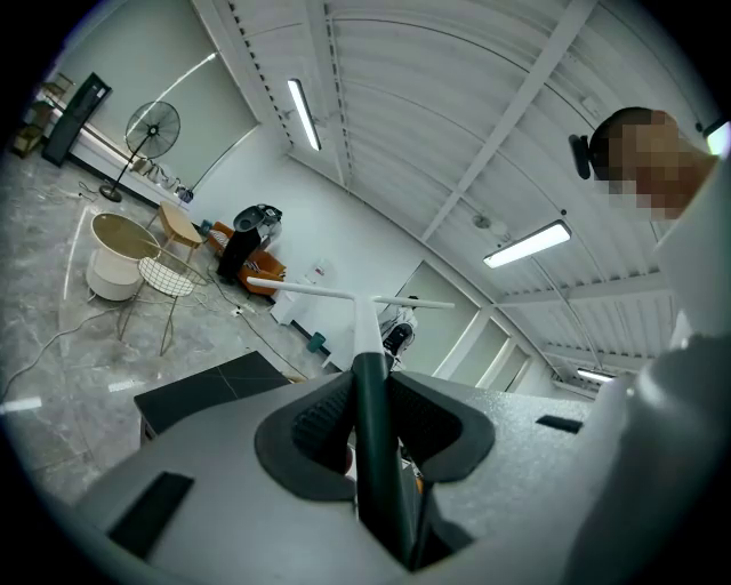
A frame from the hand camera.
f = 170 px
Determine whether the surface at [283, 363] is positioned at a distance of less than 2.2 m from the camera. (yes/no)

Yes

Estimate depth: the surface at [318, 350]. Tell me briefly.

The camera is 2.67 m from the surface at [318, 350].

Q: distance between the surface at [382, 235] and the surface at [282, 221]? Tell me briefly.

It comes to 1.94 m.

